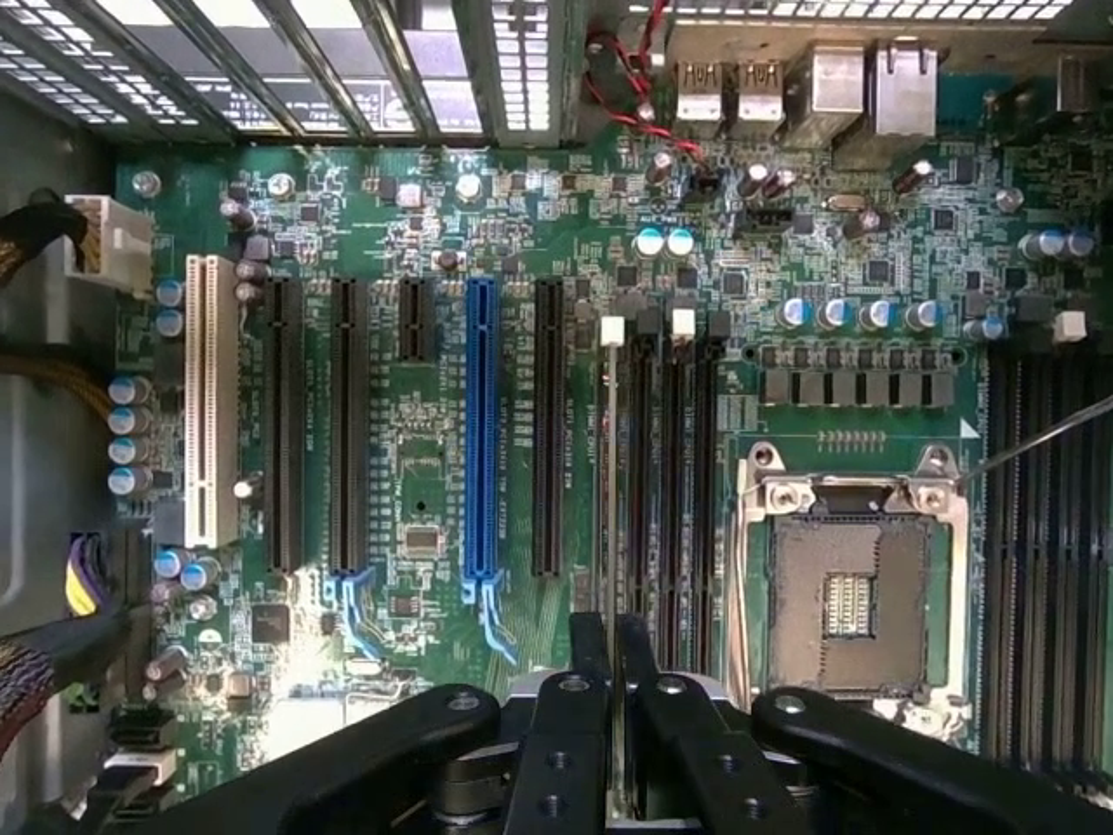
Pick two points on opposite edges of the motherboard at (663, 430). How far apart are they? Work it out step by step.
Real span ≈ 27.0 cm
Edges: (117, 462), (991, 412)
Apparent span = √((991 − 117)² + (462 − 412)²) = 875 px
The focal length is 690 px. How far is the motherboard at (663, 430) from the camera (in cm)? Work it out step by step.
Depth = focal length × real span / apparent span = 690 × 27.0 / 875 = 21.3 cm
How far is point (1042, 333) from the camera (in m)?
0.197
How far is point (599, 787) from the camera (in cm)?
7.7
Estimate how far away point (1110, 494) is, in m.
0.212
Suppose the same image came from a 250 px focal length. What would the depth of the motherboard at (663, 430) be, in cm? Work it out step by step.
Depth = focal length × real span / apparent span = 250 × 27.0 / 875 = 7.7 cm
